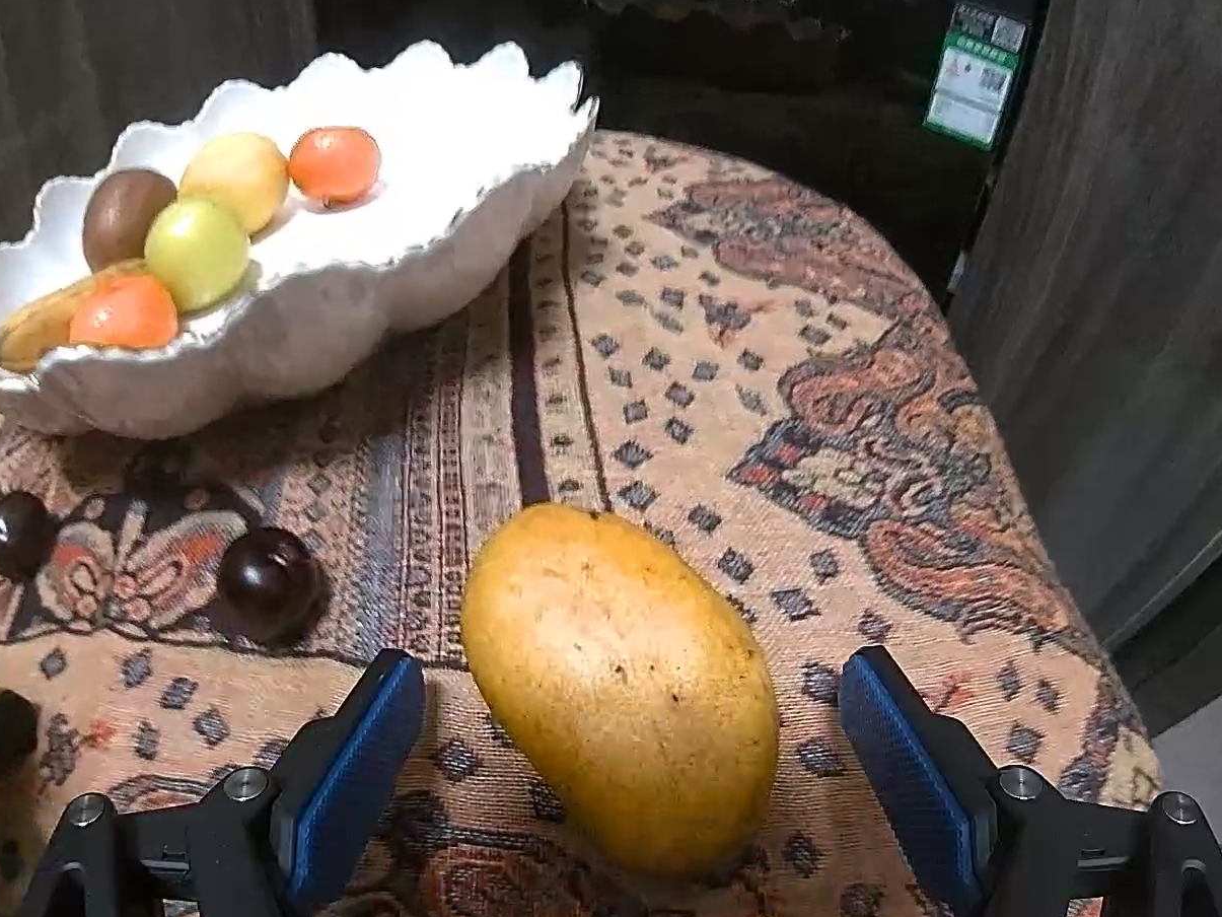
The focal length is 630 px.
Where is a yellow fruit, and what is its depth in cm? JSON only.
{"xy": [619, 671], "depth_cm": 10.0}
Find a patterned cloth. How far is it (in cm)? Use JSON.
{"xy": [709, 354], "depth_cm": 20.9}
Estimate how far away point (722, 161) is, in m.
0.328
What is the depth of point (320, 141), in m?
0.238
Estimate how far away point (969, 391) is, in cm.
20.8
